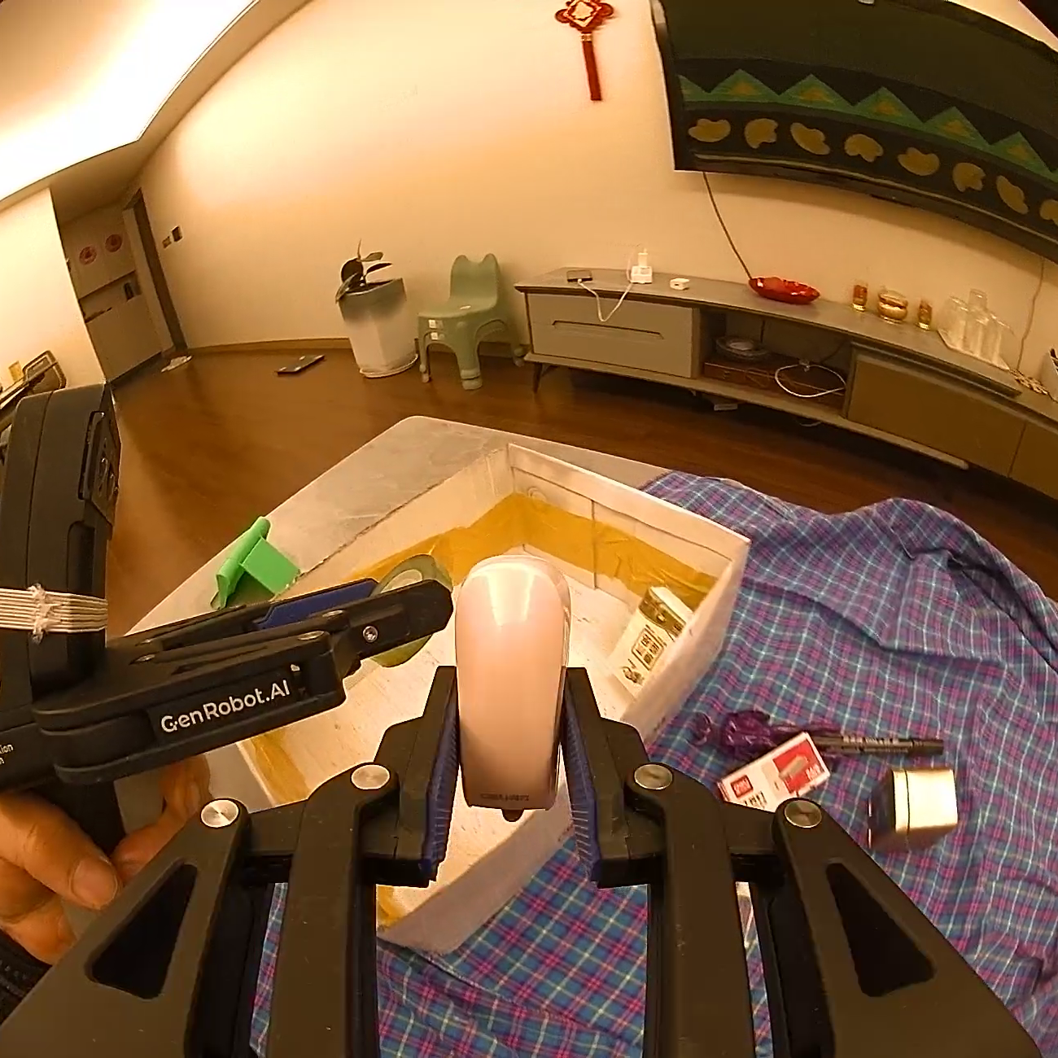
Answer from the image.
Can the hand, opened 4.6 cm, get around the pink stapler @ (510, 692)? (Y/N) -> Y
So which is further, the pink stapler @ (510, 692) or the small carton @ (653, 636)? -> The small carton
Looking at this photo, what's the depth of the plaid cloth @ (876, 587) (centimeters)? -> 39.5 cm
